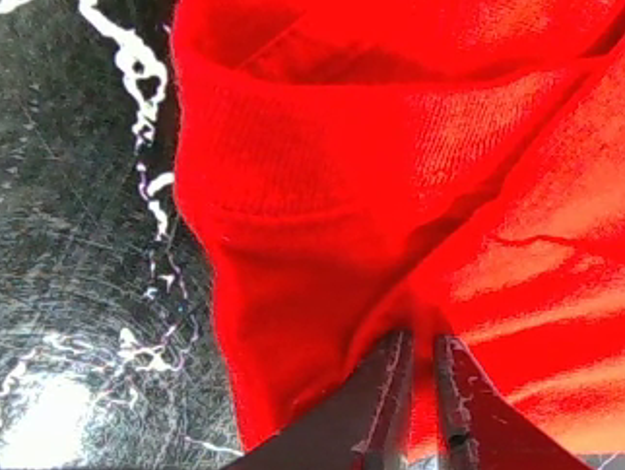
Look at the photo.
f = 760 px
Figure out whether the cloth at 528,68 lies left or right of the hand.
right

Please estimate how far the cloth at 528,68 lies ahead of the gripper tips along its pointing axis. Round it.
around 0.02 m

